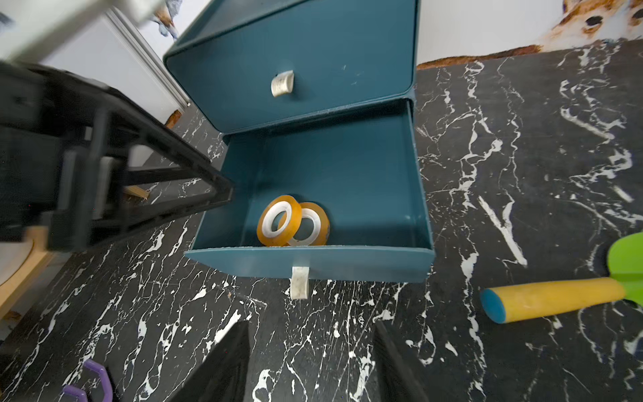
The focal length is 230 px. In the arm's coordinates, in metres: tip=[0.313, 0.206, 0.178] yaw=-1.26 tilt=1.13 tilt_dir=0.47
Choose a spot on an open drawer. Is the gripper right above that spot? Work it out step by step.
Open drawer: at (348, 265)
Where the gripper would land: (366, 361)
Offset right in the image ≈ 0.009 m (measured in the arm's xy plane; from this camera angle, the point appears left of the landing spot)
Offset up in the image ≈ 0.047 m
Image right, in the arm's axes = (cos(yaw), sin(yaw)) = (cos(-1.26), sin(-1.26)) = (0.306, -0.952)
Image up, in the arm's axes = (-sin(yaw), cos(yaw)) = (0.952, 0.306)
Move = offset right · image right + offset up · image up = 0.009 · (0.306, -0.952) + 0.047 · (0.952, 0.306) = (0.047, 0.006) m
Goal = tip + move = (0.313, 0.206) + (0.047, 0.006) = (0.360, 0.212) m
Distance to move = √(0.047² + 0.006²) = 0.047 m
Lined up (within 0.02 m)? 0.047 ≥ 0.02, so no
